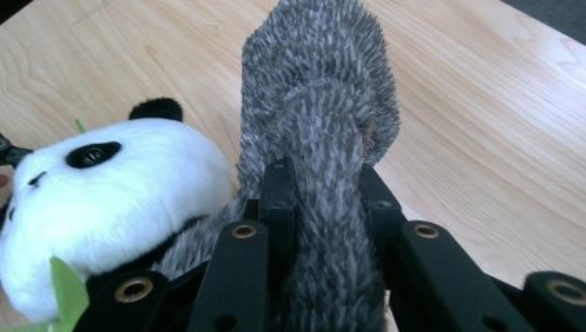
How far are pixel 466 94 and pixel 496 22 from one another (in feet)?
0.25

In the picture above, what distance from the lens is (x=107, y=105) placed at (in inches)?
11.15

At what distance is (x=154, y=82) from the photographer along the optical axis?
0.28 metres

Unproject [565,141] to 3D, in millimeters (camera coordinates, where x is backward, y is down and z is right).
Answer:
(-221, -18, 203)

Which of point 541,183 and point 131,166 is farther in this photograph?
point 541,183

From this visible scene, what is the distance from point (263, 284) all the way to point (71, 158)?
153 mm

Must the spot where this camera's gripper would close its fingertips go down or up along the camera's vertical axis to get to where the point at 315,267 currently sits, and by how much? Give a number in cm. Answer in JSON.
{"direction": "down", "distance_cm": 1.8}

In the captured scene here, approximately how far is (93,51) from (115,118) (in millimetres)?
88

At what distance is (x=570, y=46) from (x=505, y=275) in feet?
0.64

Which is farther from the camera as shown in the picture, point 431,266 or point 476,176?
point 476,176

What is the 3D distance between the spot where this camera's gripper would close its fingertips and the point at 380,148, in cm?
4.8

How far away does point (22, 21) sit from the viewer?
332 millimetres

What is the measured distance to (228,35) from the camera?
0.952 ft

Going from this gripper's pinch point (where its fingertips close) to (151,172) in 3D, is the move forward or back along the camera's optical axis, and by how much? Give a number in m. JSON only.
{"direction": "forward", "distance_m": 0.037}

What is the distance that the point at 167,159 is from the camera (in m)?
0.16

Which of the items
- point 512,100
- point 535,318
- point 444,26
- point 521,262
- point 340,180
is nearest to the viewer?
point 535,318

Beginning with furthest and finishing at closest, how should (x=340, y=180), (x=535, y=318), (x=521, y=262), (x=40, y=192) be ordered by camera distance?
(x=521, y=262) → (x=40, y=192) → (x=340, y=180) → (x=535, y=318)

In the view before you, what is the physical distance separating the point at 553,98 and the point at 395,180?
14.0 cm

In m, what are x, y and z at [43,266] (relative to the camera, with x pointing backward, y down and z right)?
(-0.129, 0.043, -0.107)

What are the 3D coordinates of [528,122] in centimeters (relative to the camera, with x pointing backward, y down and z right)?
(-22.9, -3.3, 18.1)

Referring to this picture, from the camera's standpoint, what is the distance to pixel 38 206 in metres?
0.14

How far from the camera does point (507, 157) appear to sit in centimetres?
22.3

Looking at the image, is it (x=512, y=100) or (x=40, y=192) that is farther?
(x=512, y=100)

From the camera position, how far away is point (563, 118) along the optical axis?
0.23 meters

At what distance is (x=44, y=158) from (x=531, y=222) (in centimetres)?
30.4

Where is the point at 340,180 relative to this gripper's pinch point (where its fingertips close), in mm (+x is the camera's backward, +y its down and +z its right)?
(32, -3, 4)

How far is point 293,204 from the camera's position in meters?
0.08
